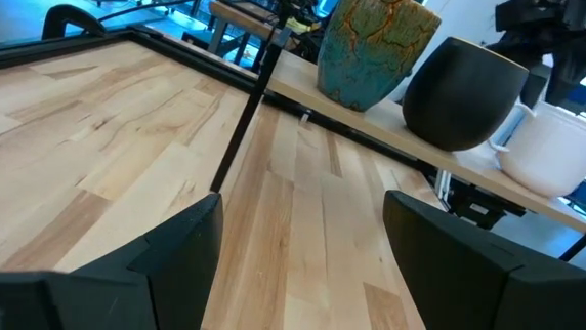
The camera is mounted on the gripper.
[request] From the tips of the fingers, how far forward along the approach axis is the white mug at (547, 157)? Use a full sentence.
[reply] Measured along the approach axis, the fingertips are short of the white mug at (547, 157) by 24.4 centimeters.
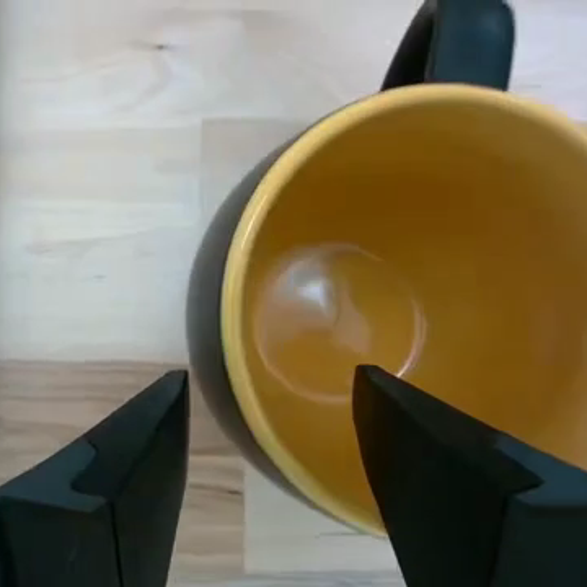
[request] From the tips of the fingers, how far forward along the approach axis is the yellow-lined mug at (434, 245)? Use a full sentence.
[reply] Measured along the approach axis, the fingertips are short of the yellow-lined mug at (434, 245) by 5.0 centimeters.
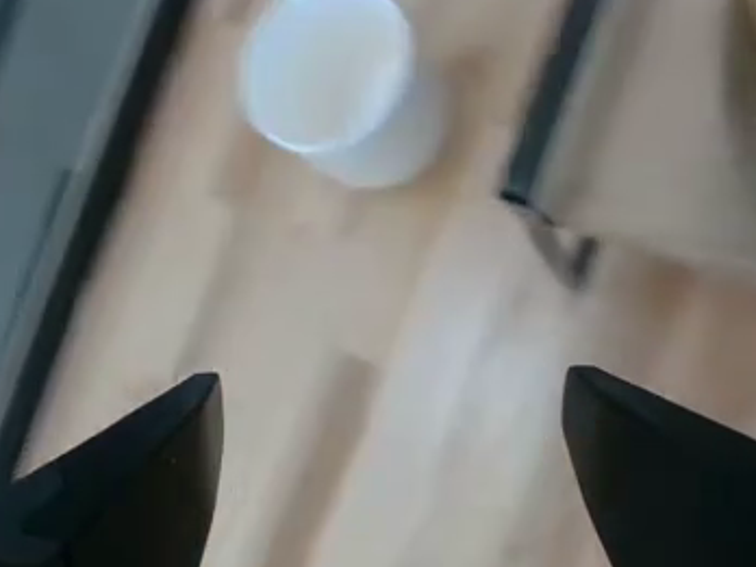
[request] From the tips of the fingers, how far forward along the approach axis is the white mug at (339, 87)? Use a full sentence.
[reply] Measured along the approach axis, the fingertips are short of the white mug at (339, 87) by 25.2 centimeters.
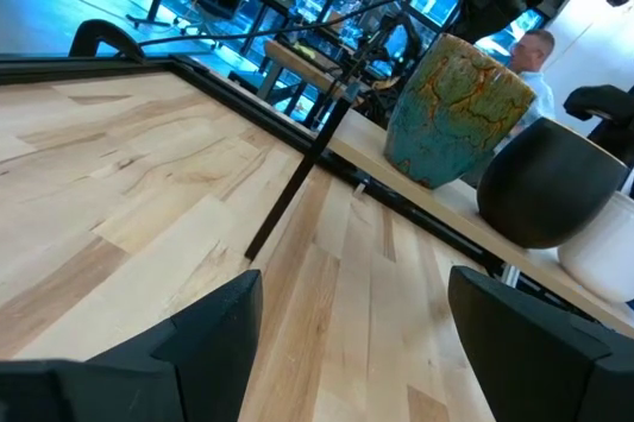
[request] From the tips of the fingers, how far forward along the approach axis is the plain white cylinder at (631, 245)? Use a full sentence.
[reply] Measured along the approach axis, the fingertips are short of the plain white cylinder at (631, 245) by 23.8 centimeters.
